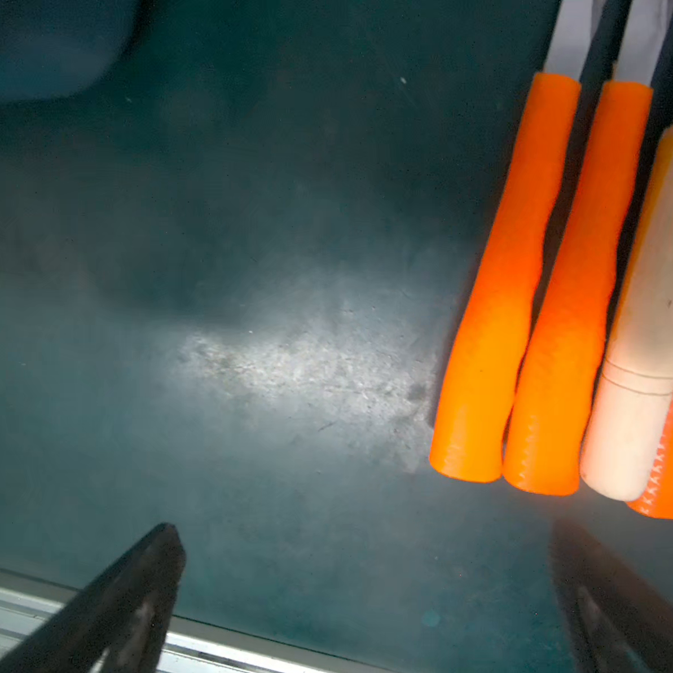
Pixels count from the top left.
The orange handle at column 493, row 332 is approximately 0.9 in in width.
